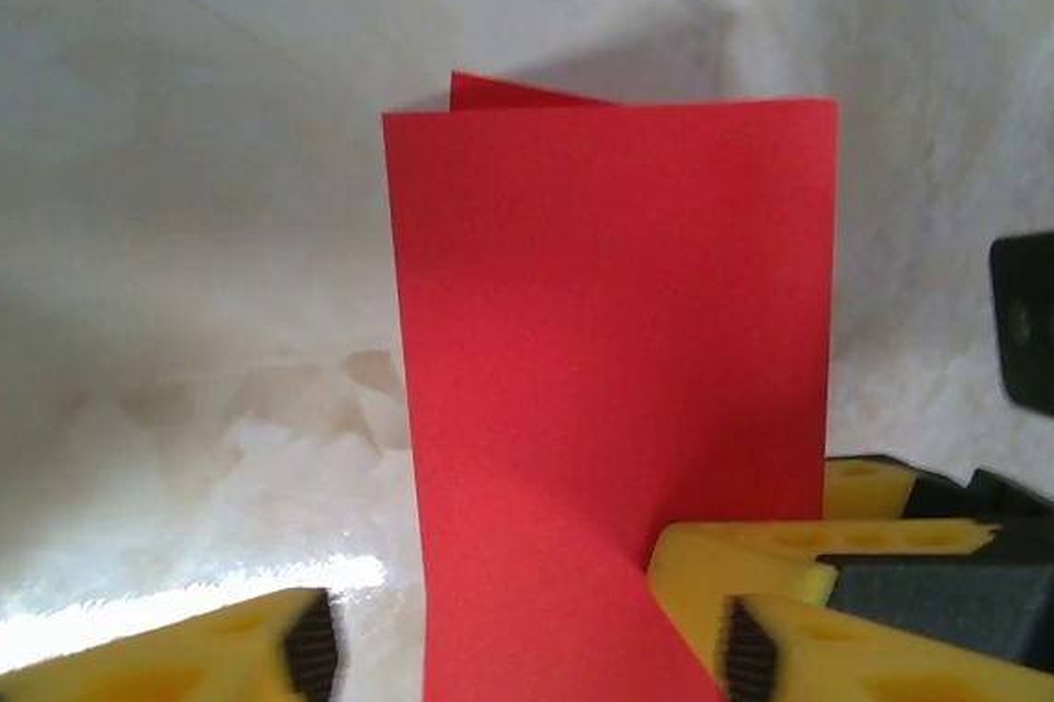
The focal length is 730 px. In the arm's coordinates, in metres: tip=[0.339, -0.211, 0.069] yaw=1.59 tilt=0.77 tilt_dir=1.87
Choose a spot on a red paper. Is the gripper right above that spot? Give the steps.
Red paper: at (618, 268)
Going straight down, the gripper lands at: (330, 493)
Error right in the picture ≈ 0.054 m
Error up in the picture ≈ 0.038 m
Picture right, in the arm's axes = (cos(yaw), sin(yaw)) = (cos(1.59), sin(1.59)) = (-0.019, 1.000)
Picture up, in the arm's axes = (-sin(yaw), cos(yaw)) = (-1.000, -0.019)
Move = error right × picture right + error up × picture up = 0.054 × (-0.019, 1.000) + 0.038 × (-1.000, -0.019) = (-0.039, 0.053) m
Goal = tip + move = (0.339, -0.211) + (-0.039, 0.053) = (0.300, -0.158) m
Distance to move = √((-0.039)² + 0.053²) = 0.066 m
Lined up (within 0.02 m)? 0.066 ≥ 0.02, so no
